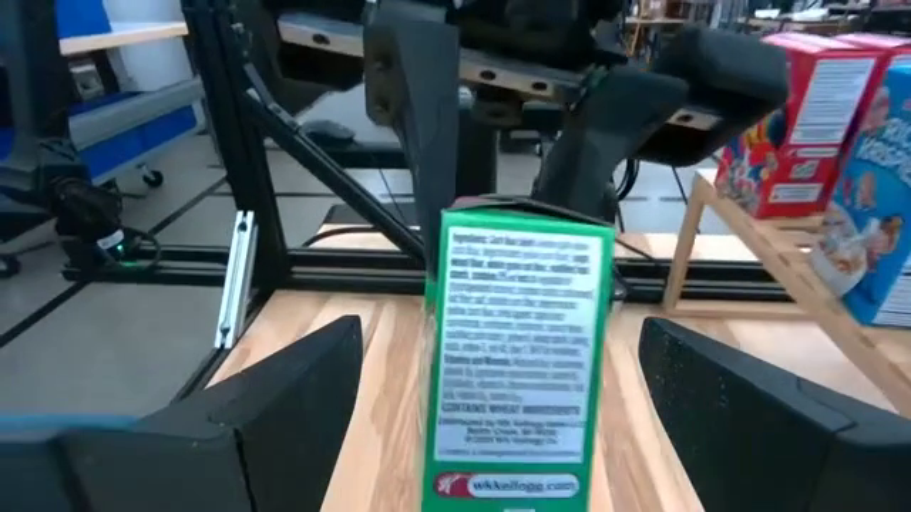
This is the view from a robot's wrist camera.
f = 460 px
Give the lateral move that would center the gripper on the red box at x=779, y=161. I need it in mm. right: 222 mm
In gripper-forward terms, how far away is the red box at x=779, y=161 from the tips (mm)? 242 mm
